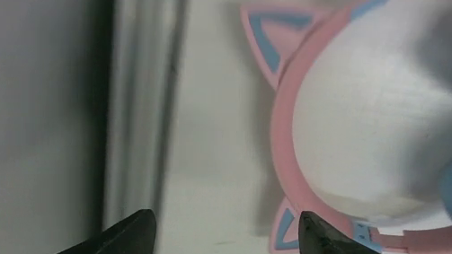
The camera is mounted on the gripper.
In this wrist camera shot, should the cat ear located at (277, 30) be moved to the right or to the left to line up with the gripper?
left
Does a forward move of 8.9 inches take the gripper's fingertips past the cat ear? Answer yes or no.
Yes.
